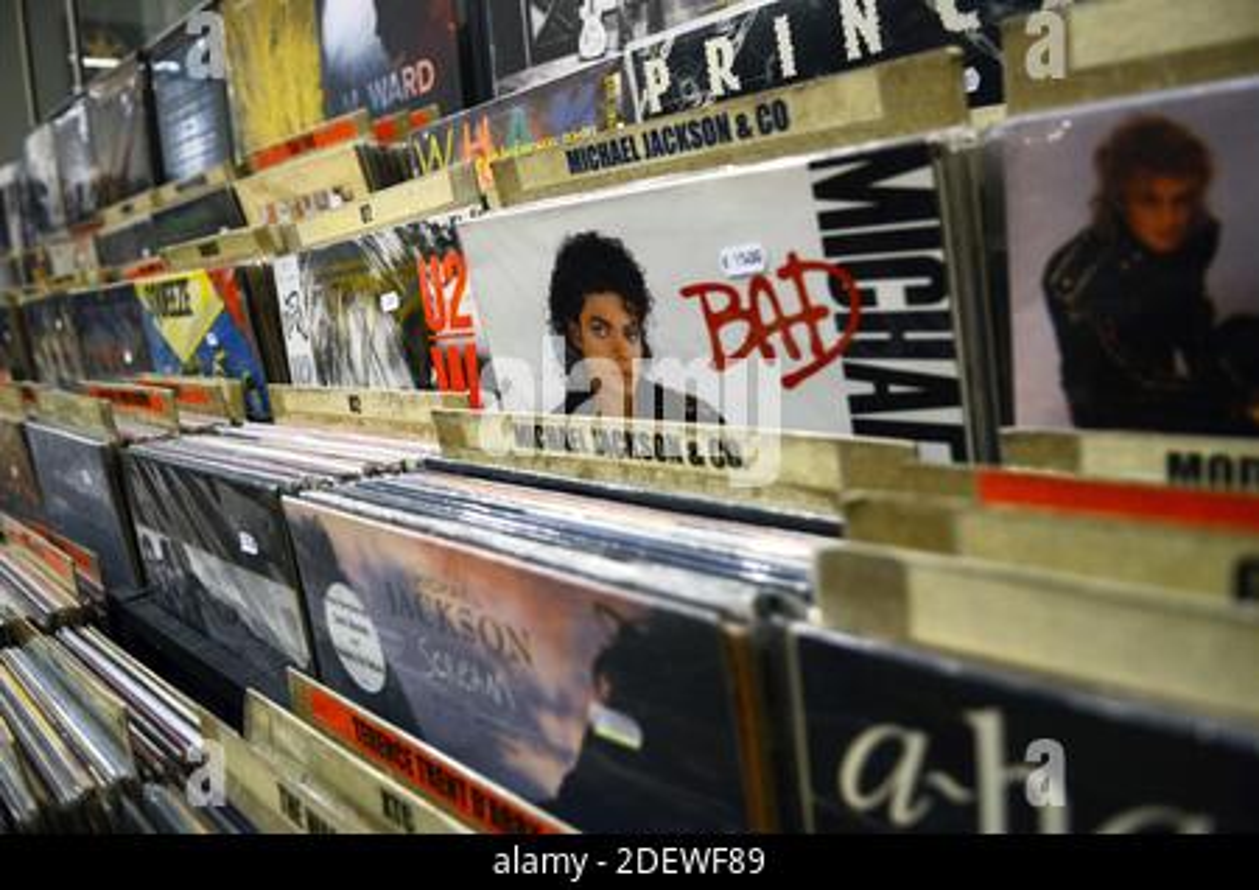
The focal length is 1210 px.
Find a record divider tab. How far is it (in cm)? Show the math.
Pixel: (751, 127)
Endpoints: (499, 183), (963, 82)
Size in pixels = √((963 − 499)² + (183 − 82)²) = 475 px
Real size ≈ 26.8 cm
Distance = focal length × real size ÷ size in pixels = 1210 × 26.8 ÷ 475 = 68.3 cm
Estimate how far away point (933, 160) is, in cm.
62.3
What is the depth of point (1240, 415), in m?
0.57
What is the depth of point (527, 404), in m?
0.92
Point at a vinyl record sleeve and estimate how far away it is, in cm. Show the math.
Pixel: (740, 298)
Endpoints: (477, 298), (958, 298)
Size in pixels = 958 − 477 = 481 px
Real size ≈ 28.6 cm
Distance = focal length × real size ÷ size in pixels = 1210 × 28.6 ÷ 481 = 71.9 cm
